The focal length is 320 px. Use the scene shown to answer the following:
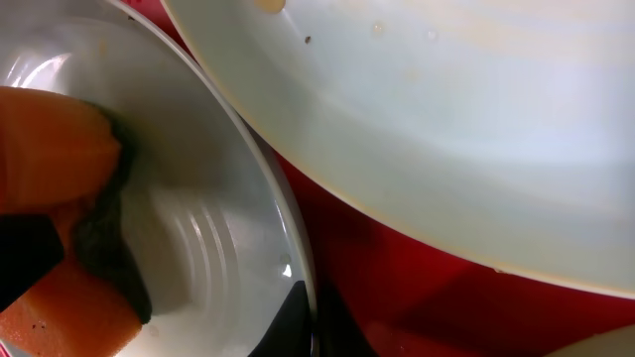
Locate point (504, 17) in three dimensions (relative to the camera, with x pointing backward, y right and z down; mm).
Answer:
(-60, 36, -30)

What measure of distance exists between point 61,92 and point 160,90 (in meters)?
0.05

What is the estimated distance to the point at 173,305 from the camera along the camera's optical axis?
0.12 metres

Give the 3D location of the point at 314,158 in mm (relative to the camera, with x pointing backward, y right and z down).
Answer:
(-69, 0, -4)

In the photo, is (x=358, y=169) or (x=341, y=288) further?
(x=341, y=288)

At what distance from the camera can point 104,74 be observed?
0.341 ft

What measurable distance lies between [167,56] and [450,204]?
0.09m

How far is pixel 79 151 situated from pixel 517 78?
4.47 inches

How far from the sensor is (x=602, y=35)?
0.06 meters

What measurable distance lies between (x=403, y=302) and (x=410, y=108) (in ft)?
0.17

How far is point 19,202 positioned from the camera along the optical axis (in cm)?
8.7

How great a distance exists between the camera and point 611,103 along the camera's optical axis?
5.8 cm

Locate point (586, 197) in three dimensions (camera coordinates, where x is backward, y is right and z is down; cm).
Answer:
(-6.2, 5.3, 0.4)

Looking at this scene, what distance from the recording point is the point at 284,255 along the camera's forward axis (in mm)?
93

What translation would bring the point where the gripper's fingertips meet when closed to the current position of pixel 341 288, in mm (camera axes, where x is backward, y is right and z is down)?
(2, 8, -3)

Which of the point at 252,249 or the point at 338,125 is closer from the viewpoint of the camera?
the point at 338,125

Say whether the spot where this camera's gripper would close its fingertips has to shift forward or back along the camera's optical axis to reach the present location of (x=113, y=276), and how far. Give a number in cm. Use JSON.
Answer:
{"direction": "forward", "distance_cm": 2.0}

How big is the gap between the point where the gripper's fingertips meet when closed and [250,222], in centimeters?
2.8

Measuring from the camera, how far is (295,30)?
7.4 centimetres

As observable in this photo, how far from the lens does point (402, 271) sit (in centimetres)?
8.4

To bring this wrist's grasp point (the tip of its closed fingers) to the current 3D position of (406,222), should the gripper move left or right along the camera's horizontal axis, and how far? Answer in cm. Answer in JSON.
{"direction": "right", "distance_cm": 1.8}

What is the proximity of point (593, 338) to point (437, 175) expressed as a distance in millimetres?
49

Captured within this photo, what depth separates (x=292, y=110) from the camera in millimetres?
73

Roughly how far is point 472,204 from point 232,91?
5.6 cm
